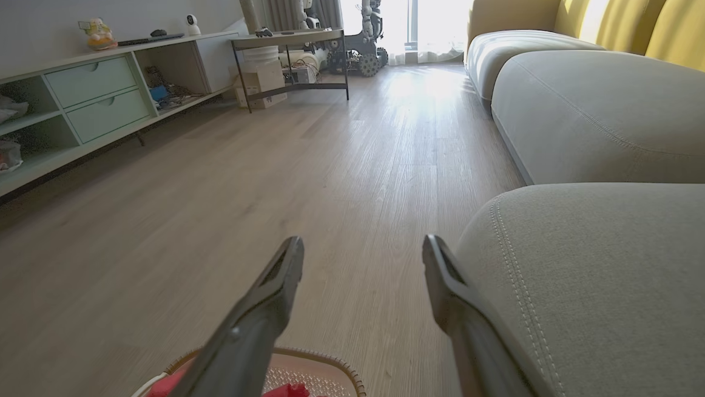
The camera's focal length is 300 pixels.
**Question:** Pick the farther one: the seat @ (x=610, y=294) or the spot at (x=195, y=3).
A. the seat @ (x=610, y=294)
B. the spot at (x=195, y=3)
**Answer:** B. the spot at (x=195, y=3)

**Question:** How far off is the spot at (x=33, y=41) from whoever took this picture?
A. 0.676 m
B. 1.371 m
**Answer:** B. 1.371 m

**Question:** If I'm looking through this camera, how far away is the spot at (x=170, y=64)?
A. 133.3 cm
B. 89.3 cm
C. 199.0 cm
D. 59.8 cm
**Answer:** C. 199.0 cm

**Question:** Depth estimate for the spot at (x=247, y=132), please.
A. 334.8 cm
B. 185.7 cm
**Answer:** B. 185.7 cm

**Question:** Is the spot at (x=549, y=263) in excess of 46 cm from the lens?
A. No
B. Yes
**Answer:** A. No

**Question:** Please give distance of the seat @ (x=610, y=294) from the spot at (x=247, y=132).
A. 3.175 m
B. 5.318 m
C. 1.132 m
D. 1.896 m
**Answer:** D. 1.896 m

